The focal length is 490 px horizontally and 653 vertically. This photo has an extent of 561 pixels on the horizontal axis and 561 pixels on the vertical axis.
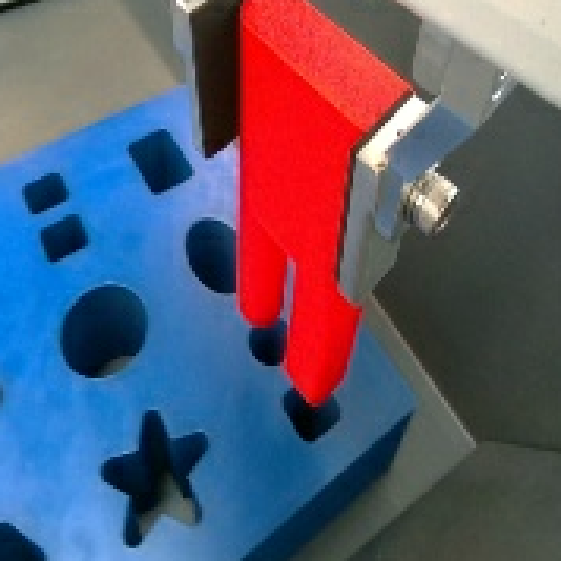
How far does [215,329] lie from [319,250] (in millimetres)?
114

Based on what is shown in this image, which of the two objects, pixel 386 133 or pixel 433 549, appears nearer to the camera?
pixel 386 133

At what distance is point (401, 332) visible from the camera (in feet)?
1.01

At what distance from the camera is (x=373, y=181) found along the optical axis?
10.7cm

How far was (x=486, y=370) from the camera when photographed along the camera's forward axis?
0.870 ft

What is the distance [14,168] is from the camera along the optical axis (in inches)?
11.53

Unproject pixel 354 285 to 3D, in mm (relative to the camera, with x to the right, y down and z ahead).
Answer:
(19, 1, 129)

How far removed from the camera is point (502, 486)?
0.761ft

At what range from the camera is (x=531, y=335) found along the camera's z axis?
0.799ft

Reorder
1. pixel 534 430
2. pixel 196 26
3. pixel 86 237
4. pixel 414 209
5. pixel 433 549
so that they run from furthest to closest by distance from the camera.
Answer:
1. pixel 86 237
2. pixel 534 430
3. pixel 433 549
4. pixel 196 26
5. pixel 414 209

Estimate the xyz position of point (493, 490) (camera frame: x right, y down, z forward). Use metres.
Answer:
(0.100, 0.074, 0.233)

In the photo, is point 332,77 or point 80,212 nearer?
point 332,77

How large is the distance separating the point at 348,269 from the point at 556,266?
0.15 m

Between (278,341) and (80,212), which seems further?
(80,212)

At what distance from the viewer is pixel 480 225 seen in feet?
0.85

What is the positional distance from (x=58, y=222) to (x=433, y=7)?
246 mm

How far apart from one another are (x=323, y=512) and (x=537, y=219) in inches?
5.67

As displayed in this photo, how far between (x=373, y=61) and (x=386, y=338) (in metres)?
0.20

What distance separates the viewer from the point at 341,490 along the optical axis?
0.744ft

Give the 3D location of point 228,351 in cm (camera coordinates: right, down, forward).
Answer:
(-2.5, 2.6, 23.7)

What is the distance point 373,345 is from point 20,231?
197 millimetres

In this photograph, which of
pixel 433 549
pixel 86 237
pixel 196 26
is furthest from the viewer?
pixel 86 237

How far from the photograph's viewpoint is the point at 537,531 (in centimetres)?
20.0
